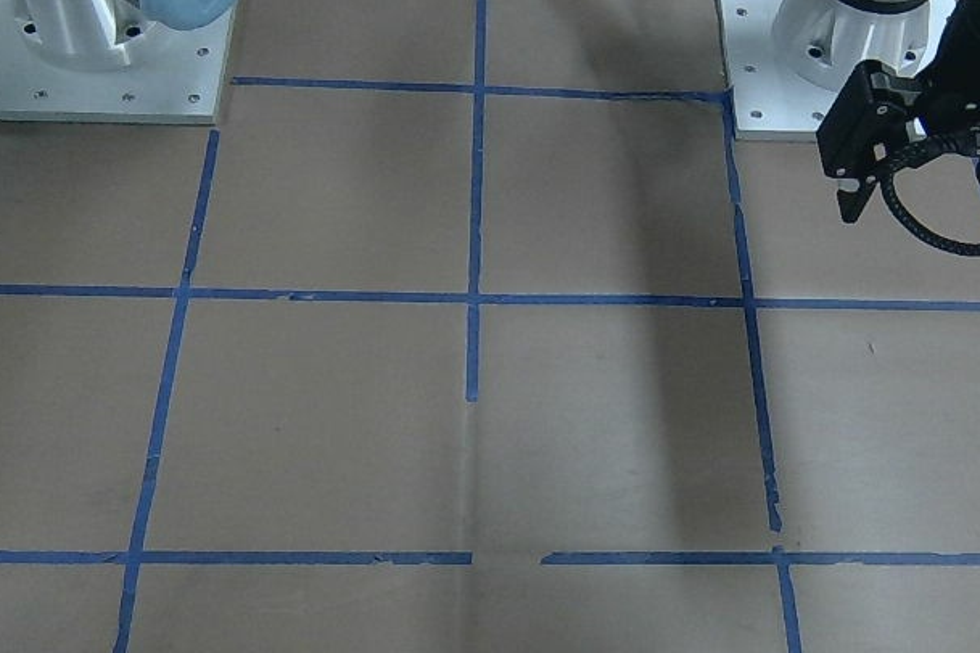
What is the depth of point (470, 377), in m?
0.934
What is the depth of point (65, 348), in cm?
92.7
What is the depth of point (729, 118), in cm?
108.2
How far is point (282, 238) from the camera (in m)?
0.993
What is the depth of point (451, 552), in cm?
85.7
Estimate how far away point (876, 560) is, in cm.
86.8
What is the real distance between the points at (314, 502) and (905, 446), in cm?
47.8
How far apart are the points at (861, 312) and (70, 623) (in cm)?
68.5
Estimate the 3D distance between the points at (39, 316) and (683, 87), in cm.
62.7
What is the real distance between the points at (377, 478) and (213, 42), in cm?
49.4
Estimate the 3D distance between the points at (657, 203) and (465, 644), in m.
0.444
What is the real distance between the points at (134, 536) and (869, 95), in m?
0.622
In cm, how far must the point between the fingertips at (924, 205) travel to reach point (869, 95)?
11.9
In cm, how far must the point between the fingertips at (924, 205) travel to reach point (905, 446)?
33.6
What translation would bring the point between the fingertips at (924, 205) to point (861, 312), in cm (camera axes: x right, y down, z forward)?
6.0, 3.6, 35.4
